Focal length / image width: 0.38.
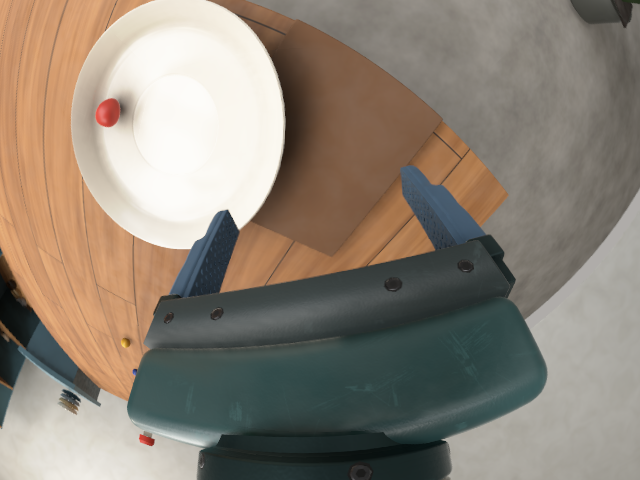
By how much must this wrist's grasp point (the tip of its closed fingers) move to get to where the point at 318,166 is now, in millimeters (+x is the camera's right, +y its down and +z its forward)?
(2, -62, 129)

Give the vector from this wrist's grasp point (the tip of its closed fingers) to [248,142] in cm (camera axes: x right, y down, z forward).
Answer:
(-7.5, -8.2, 9.6)

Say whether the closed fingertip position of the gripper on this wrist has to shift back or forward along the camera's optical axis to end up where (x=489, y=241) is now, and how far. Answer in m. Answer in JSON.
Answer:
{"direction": "back", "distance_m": 0.076}

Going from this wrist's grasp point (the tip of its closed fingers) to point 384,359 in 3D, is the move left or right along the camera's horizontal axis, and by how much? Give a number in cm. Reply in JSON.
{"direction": "right", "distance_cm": 1.7}

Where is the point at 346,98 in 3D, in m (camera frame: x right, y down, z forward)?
(0.028, -0.151, 0.230)

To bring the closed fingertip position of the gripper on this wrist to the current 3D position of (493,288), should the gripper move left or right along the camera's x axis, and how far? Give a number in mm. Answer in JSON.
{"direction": "right", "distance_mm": 46}

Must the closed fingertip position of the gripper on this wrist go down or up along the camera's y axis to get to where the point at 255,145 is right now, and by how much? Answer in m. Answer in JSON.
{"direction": "up", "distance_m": 0.078}

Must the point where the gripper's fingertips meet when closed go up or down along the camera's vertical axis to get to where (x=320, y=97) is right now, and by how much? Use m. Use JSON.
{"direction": "up", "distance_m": 0.126}

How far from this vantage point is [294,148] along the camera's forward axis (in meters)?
0.27

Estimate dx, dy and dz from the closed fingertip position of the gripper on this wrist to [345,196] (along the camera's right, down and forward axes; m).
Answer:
(0.036, -0.030, 0.155)

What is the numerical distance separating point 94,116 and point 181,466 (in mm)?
4635

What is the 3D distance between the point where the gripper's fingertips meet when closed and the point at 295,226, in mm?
184

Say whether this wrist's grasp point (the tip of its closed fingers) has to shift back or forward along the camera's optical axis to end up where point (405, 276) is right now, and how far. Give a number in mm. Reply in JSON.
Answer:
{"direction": "back", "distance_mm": 90}

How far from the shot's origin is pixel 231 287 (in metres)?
0.43

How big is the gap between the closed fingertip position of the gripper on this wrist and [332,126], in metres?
0.14

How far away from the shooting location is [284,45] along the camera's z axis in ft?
0.63

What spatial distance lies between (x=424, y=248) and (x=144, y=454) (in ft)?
15.34

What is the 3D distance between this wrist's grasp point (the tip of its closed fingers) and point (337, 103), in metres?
0.15

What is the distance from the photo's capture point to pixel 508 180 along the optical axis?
112.4cm

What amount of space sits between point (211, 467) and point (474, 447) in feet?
14.91
